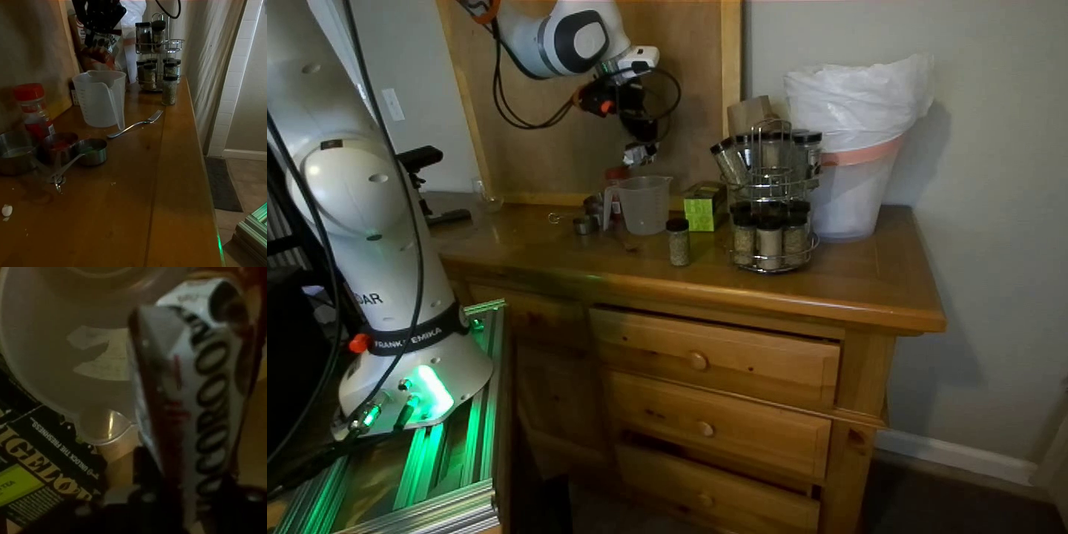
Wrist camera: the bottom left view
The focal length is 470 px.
Seen from the camera, the Bigelow Green Tea box at <14, 442> lies at a depth of 27.8 cm.
Between the reddish-brown packet at <208, 372> and the surface at <48, 330>, the one that comes first in depth is the reddish-brown packet at <208, 372>.
Seen from the camera, the surface at <212, 302> lies at a depth of 9.7 cm.
In this photo, of the surface at <105, 471> and the surface at <191, 407>, the one closer to the camera is the surface at <191, 407>.
From the look of it, the surface at <212, 281> is 9.8 cm from the camera.
In camera coordinates, the surface at <235, 269> has a depth of 10.0 cm.
The camera sees the surface at <101, 510> at a depth of 12.5 cm.
